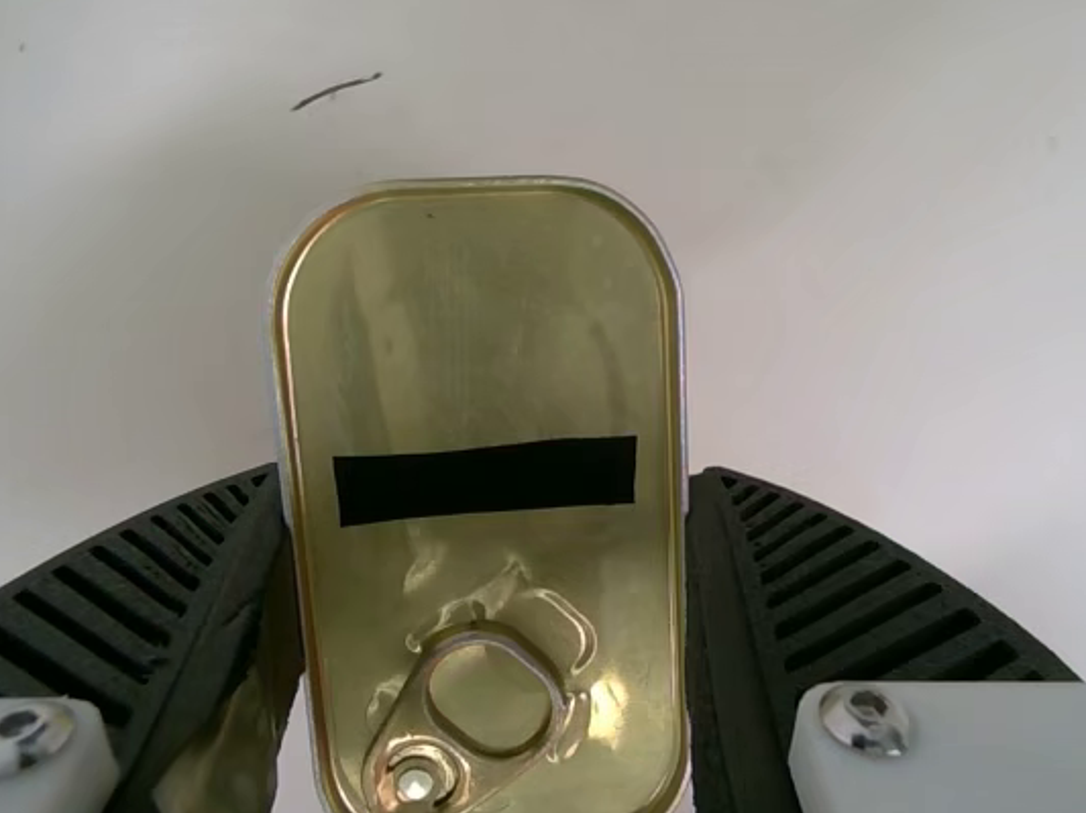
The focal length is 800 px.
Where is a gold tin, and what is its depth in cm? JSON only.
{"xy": [490, 349], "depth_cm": 11.3}
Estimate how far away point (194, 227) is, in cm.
19.5
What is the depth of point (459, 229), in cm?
11.1
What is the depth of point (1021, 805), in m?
0.060
